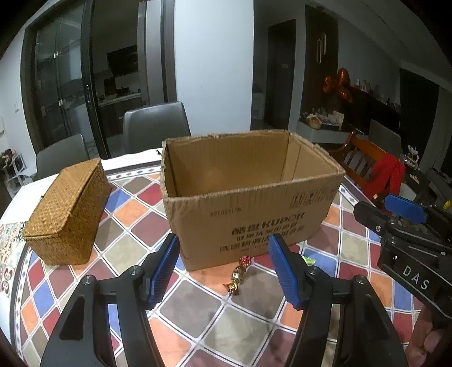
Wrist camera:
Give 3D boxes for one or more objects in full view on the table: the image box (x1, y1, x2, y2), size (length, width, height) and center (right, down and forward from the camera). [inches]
- gold wrapped candy: [223, 256, 251, 294], [2.3, 0.8, 0.8], [0.8, 5.2, 9.0] in

